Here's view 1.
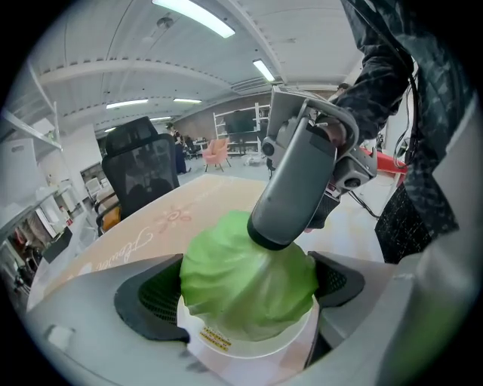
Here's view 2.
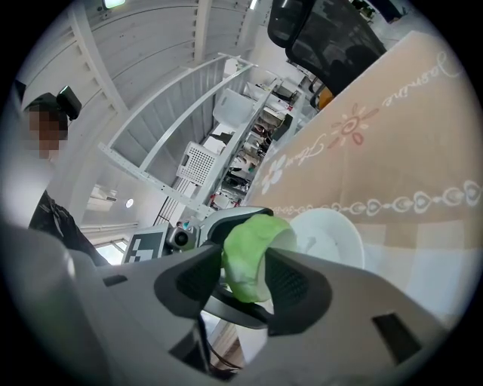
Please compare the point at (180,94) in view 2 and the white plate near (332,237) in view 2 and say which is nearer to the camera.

The white plate near (332,237) in view 2

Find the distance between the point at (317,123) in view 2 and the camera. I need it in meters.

0.255 metres

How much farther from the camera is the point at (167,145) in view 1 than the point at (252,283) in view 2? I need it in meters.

0.540 metres

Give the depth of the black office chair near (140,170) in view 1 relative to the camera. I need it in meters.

0.553 metres

